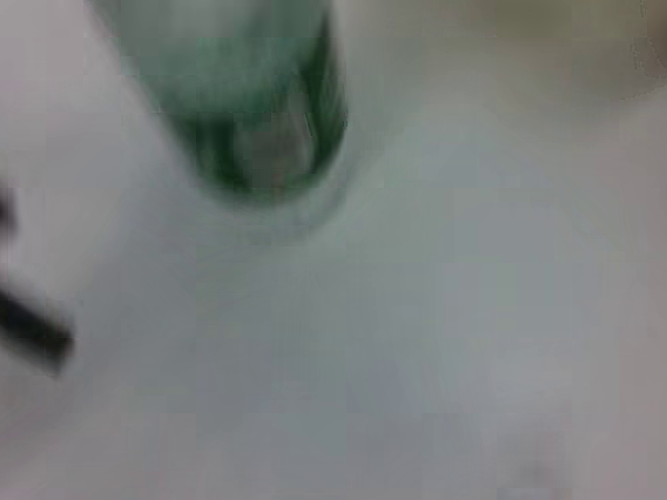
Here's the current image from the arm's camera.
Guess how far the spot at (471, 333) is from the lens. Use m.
0.231 m
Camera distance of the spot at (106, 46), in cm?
29.2 cm
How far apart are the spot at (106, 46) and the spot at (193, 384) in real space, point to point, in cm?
14.5 cm
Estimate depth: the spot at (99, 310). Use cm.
25.1 cm
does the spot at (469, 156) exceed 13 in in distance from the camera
nope
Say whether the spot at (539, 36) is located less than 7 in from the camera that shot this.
nope
